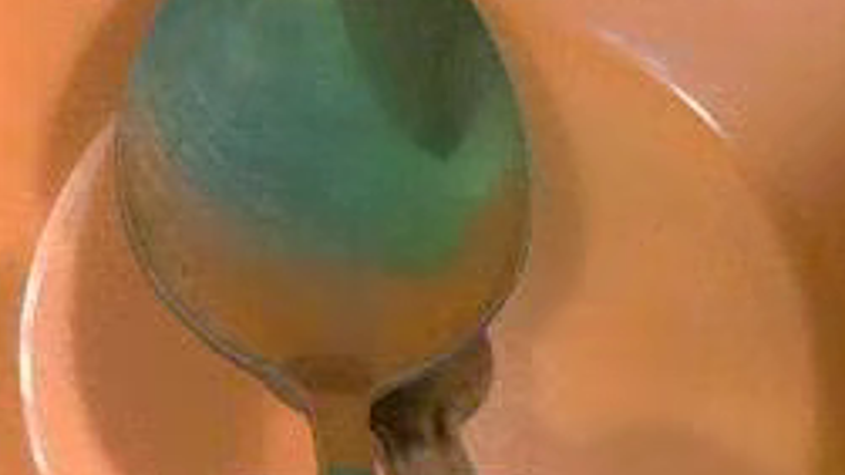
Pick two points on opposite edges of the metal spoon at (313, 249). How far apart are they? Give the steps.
Real span ~ 4.2 cm
Endpoints: (190, 328), (522, 117)
Span in the image = sqrt((522 - 190)**2 + (328 - 117)**2) = 393 px
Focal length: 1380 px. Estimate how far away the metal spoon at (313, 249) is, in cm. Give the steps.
Distance = focal length * real span / span in the image = 1380 * 4.2 / 393 = 14.7 cm
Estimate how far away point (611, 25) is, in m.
0.15
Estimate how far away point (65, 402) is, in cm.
14.7
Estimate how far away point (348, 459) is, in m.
0.12
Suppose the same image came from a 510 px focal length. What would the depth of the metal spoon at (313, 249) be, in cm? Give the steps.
Distance = focal length * real span / span in the image = 510 * 4.2 / 393 = 5.5 cm
